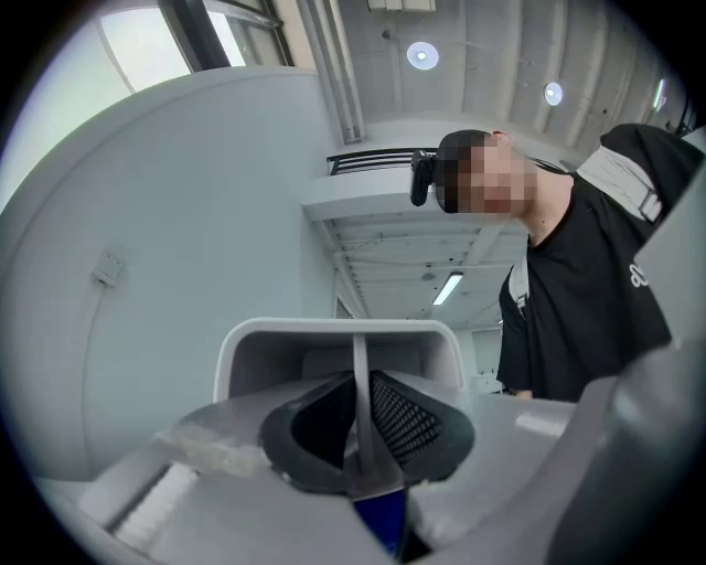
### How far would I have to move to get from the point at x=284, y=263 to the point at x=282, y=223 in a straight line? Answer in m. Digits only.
0.27

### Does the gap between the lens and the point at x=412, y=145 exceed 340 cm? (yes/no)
No

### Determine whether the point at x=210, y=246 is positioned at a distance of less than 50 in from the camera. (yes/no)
Yes

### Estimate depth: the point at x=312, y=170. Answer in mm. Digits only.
1462

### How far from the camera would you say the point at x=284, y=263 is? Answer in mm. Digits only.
1064

